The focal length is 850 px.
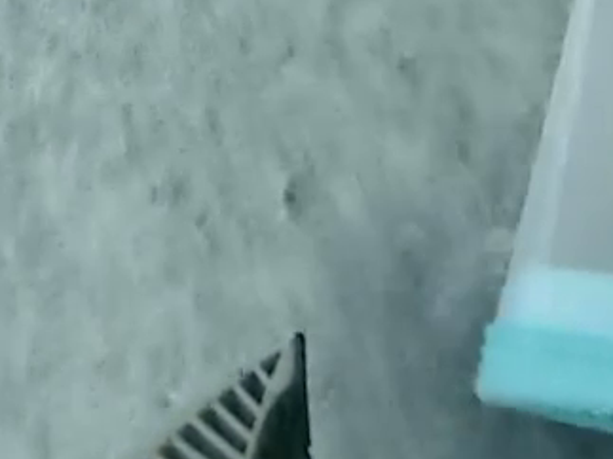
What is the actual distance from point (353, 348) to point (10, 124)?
0.10 meters

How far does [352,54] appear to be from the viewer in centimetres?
16.2

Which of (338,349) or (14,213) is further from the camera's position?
(14,213)

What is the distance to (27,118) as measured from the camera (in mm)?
193

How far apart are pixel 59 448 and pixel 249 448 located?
0.08m

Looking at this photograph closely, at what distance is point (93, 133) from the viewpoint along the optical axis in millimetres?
184

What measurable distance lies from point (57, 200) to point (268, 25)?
2.23 inches

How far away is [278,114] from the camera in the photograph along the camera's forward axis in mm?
166

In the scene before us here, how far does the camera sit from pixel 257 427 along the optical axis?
0.353ft

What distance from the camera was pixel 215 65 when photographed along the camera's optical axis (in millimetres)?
175

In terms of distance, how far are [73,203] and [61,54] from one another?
0.04 meters

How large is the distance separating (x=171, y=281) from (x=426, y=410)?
5.7 centimetres

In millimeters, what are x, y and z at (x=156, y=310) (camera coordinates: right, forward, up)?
(-28, 167, -15)

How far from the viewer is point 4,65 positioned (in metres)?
0.20

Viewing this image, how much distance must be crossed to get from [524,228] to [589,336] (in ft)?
0.15

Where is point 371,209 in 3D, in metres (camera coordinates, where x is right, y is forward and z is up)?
(0.012, 0.153, 0.004)

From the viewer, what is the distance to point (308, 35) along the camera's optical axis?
0.549ft

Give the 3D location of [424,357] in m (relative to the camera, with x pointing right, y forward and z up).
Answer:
(0.020, 0.142, -0.021)

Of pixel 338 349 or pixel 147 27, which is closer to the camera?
pixel 338 349

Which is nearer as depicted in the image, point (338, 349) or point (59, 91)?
point (338, 349)

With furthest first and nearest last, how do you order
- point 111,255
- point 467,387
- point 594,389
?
point 111,255, point 467,387, point 594,389

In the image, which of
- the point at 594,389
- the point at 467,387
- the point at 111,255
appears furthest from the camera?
the point at 111,255

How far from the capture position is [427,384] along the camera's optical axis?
14.0cm
